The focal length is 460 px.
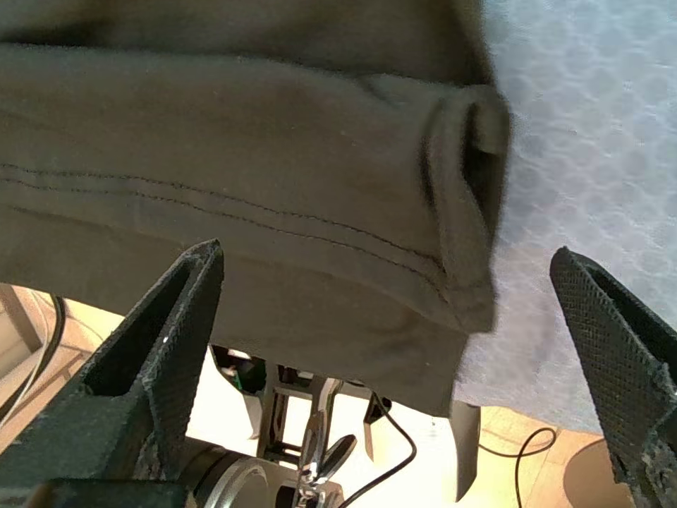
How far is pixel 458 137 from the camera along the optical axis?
0.11 metres

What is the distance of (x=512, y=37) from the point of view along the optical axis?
11.5 centimetres

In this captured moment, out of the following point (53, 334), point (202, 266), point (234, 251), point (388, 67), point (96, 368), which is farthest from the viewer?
point (53, 334)

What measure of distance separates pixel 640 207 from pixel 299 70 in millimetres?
103

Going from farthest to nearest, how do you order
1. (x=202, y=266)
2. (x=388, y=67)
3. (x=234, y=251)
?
(x=234, y=251) → (x=388, y=67) → (x=202, y=266)

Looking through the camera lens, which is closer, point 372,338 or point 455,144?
point 455,144

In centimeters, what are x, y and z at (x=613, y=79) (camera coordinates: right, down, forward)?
(6.9, -4.4, 11.1)

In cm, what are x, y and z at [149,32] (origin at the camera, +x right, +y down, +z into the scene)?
(-6.1, -7.2, 14.9)

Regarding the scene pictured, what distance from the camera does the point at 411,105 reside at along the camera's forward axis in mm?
118

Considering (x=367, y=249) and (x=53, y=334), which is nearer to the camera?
(x=367, y=249)

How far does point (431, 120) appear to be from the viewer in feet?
0.38

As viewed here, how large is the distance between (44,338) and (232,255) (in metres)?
1.65

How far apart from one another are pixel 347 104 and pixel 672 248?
0.10 metres

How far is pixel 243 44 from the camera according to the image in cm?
14.0

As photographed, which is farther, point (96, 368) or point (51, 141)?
point (51, 141)

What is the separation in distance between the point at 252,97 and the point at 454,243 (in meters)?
0.07

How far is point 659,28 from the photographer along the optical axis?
10.3 centimetres

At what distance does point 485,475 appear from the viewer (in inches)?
38.36

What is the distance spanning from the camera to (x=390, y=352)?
0.19m

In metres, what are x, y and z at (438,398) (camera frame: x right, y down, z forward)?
(0.044, 0.064, 0.198)

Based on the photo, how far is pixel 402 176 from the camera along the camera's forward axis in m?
0.13

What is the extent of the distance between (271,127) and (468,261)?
7.4 cm

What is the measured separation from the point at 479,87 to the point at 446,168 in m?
0.02
